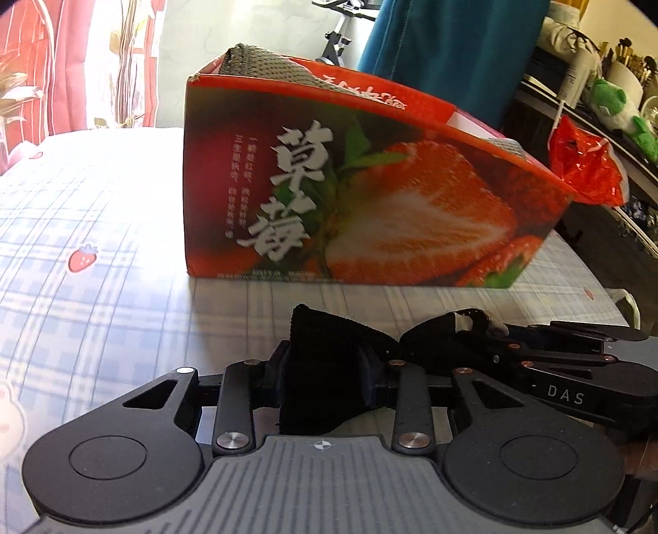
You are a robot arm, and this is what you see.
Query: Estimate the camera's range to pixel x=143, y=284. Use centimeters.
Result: approx. 17.8 cm
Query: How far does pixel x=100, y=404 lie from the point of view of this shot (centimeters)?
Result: approx. 11.7 cm
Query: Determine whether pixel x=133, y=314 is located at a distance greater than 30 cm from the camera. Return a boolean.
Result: false
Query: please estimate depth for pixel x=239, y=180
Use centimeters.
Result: approx. 14.9 cm
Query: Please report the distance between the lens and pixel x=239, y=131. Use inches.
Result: approx. 5.2 in
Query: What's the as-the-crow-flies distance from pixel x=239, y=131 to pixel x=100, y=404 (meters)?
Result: approx. 0.155 m
